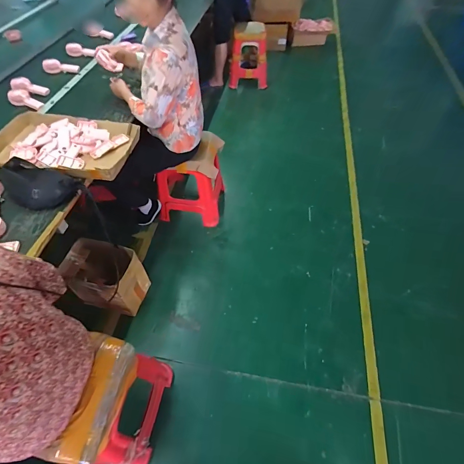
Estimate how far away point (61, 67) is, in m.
1.484
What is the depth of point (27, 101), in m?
1.335
